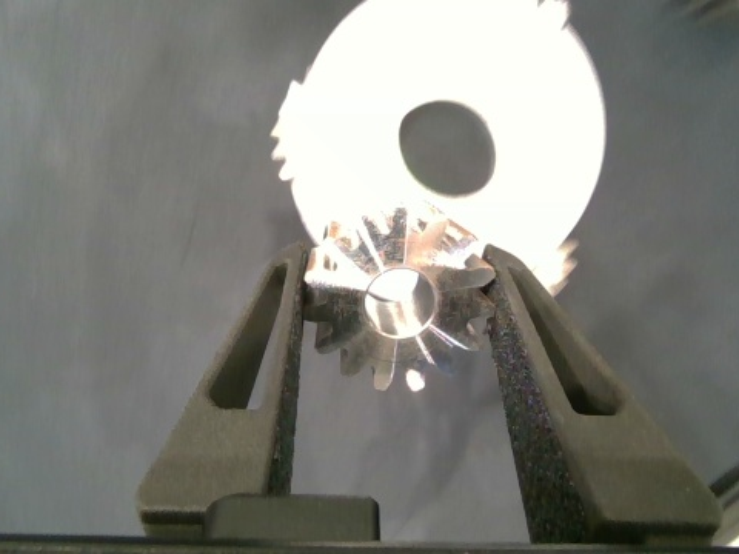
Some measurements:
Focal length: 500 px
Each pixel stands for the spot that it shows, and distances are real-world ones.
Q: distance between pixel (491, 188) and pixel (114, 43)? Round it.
0.18 m
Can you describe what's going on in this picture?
A two-fingered gripper holds a small shiny metal gear above a grey surface, with a larger, brightly glaring round toothed part with a hole in its middle just beyond it.
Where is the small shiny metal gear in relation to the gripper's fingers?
The small metal gear is held between the two gripper fingers.
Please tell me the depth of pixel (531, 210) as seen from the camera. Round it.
0.24 m
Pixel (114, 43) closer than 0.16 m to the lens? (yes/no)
no
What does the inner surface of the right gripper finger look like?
Rough and speckled
